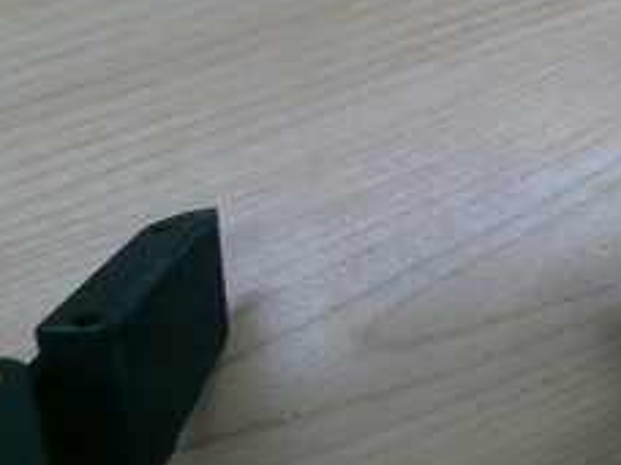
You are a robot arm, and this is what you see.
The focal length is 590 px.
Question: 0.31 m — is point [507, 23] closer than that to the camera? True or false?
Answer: True

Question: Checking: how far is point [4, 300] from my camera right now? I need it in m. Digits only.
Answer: 0.116

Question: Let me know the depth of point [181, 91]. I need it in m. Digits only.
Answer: 0.135

